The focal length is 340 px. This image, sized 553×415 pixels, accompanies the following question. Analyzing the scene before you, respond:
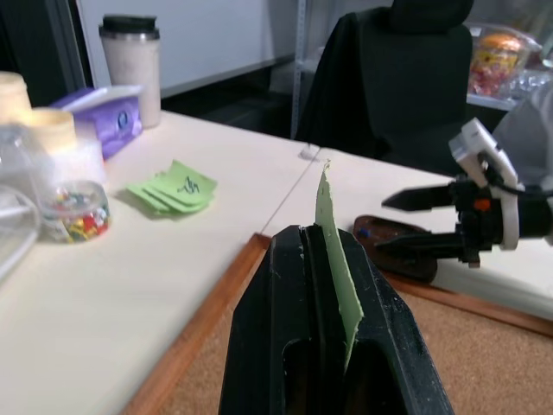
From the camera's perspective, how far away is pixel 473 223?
0.297 m

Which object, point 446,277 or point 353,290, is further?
point 446,277

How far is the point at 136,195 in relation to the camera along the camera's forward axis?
1.370 feet

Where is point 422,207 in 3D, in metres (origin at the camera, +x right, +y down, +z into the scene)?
(0.153, -0.004, 0.357)

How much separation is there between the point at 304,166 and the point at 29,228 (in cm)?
36.5

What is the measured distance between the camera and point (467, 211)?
0.303m

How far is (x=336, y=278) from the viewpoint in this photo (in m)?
0.069

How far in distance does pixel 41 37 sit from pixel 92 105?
506 millimetres

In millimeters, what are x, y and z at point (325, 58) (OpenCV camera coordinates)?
(136, -431, 958)

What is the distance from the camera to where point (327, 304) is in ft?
0.216

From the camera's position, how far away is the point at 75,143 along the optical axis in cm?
38.5

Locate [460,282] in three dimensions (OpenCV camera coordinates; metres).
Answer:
(0.181, 0.071, 0.335)

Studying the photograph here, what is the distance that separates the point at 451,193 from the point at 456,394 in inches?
6.91

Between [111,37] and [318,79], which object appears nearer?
[111,37]

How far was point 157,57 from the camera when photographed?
55.8cm

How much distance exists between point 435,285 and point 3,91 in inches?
19.43

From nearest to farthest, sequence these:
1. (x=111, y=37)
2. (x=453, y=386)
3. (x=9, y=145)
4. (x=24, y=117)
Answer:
(x=453, y=386), (x=9, y=145), (x=24, y=117), (x=111, y=37)

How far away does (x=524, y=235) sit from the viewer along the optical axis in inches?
11.50

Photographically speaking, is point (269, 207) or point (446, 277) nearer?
point (446, 277)

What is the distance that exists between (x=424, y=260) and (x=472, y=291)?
5.2cm

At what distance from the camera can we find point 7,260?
0.961 ft

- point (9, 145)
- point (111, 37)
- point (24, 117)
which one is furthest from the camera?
point (111, 37)

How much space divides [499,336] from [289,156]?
0.380 metres
